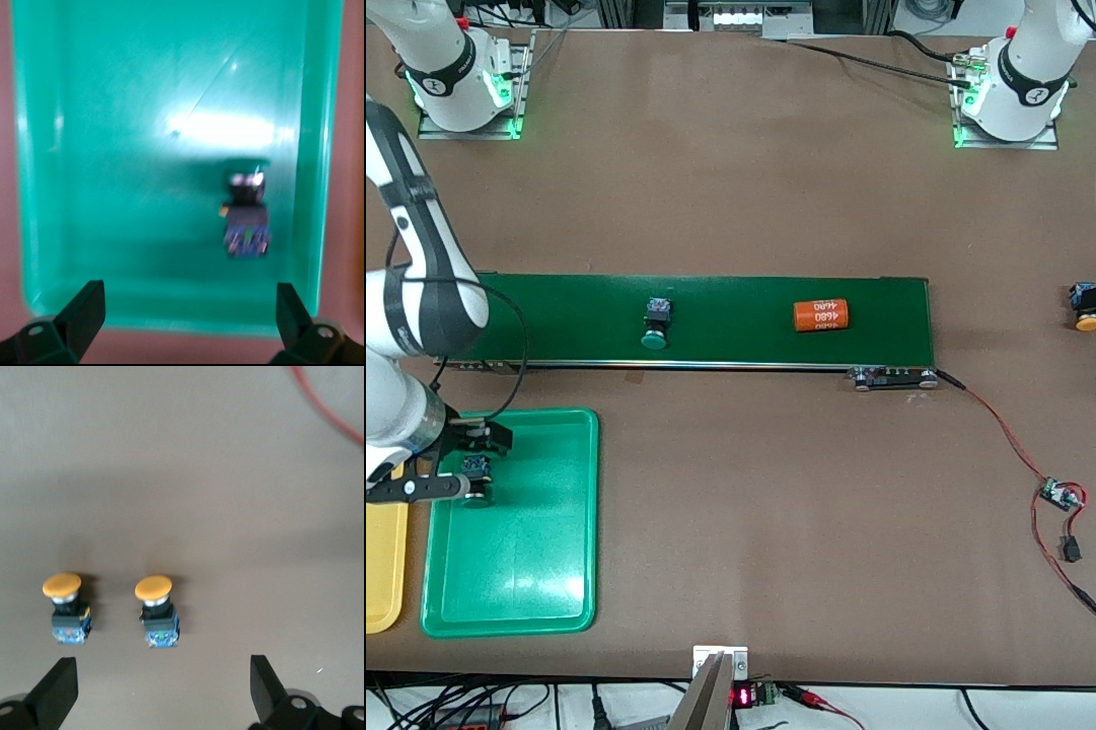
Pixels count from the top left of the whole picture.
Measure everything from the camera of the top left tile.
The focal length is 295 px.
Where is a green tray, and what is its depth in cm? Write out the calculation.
Position in the image: (119, 152)
Edges: (18, 169), (328, 169)
Span in pixels = 328 - 18 = 310 px
Real span ≈ 25.1 cm
Distance = focal length * real span / span in pixels = 295 * 25.1 / 310 = 23.9 cm
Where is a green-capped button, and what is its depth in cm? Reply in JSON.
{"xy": [246, 215], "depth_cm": 23.0}
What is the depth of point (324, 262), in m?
0.261
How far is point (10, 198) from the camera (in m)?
0.267
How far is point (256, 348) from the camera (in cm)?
27.3
